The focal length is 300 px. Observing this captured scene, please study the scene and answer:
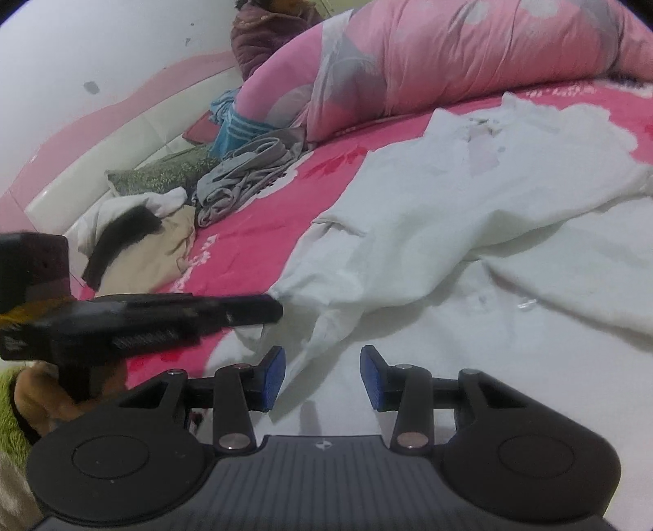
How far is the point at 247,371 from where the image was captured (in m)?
0.097

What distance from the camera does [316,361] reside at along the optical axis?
215mm

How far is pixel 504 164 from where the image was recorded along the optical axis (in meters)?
0.284

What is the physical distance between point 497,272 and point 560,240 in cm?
5.9

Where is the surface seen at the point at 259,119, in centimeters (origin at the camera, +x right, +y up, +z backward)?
(-15.9, 39.2, -66.0)

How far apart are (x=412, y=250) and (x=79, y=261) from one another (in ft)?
3.512

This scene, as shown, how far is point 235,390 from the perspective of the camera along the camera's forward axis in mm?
80

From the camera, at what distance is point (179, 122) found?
1083 millimetres

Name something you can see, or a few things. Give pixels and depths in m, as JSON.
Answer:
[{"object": "shirt", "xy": [470, 195], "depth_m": 0.261}]

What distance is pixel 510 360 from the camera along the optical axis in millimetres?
144

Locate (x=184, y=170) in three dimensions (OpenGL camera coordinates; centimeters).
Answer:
(-45.7, 35.6, -87.5)

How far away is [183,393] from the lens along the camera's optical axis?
0.255 feet

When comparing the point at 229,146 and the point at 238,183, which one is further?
the point at 229,146

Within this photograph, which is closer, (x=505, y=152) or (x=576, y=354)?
(x=576, y=354)

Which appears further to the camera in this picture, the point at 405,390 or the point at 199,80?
the point at 199,80

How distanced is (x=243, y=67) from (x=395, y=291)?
996 millimetres

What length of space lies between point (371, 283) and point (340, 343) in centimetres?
5.5

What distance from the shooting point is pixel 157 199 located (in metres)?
0.563
